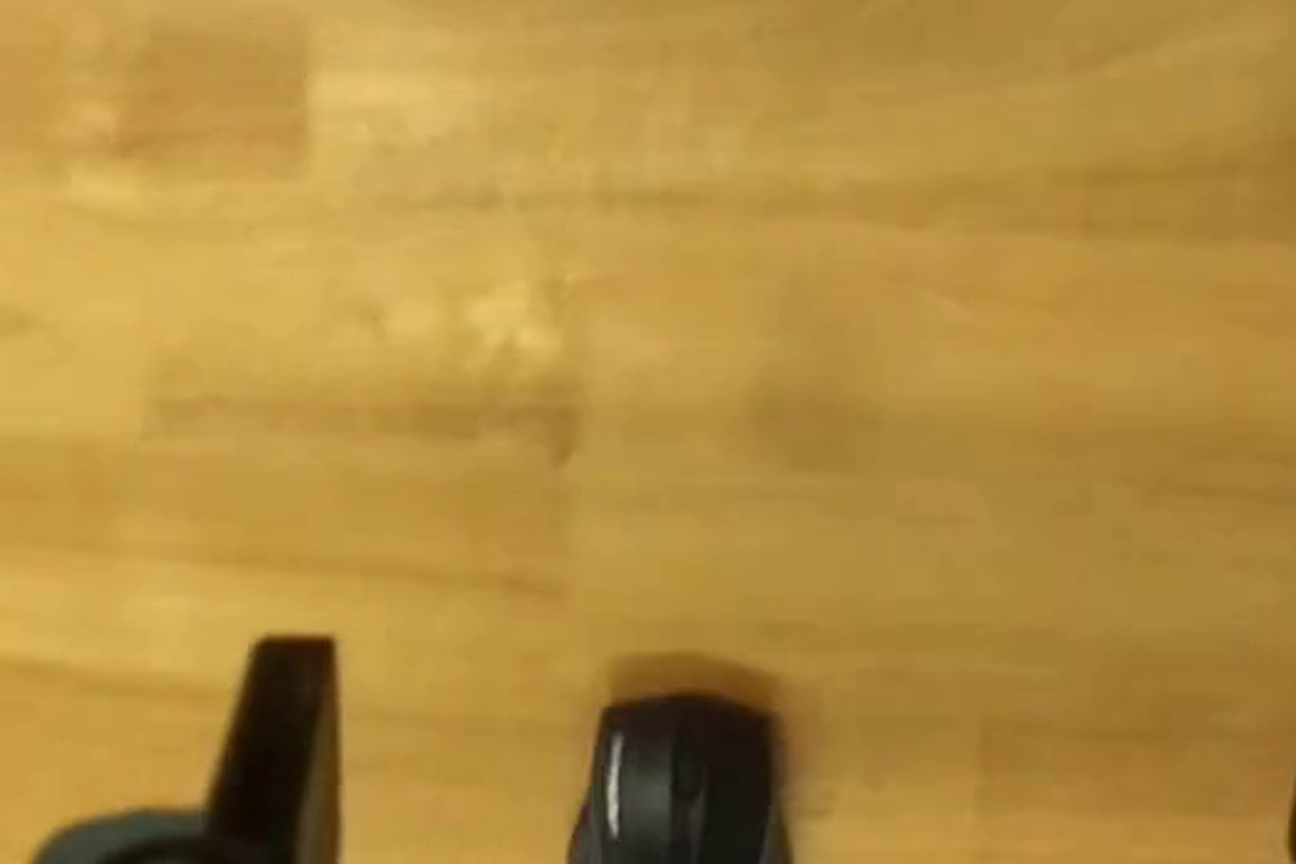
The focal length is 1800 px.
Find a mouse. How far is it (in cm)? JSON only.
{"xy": [681, 828], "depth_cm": 54.3}
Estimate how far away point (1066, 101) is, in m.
0.495
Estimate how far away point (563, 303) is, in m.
0.526
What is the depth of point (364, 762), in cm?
58.2
